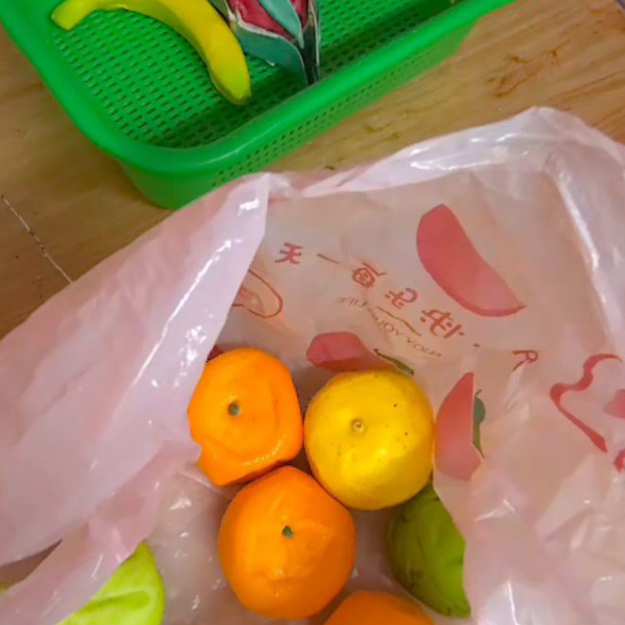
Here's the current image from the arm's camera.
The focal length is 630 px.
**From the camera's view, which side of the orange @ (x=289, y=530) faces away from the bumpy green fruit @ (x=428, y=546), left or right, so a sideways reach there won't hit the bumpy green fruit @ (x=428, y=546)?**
left

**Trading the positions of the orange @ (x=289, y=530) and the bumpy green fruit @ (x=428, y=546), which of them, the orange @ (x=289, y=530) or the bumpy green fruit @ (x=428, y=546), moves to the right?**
the orange

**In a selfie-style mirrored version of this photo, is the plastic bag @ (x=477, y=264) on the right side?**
no

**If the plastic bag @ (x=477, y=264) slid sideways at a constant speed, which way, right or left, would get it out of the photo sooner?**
right

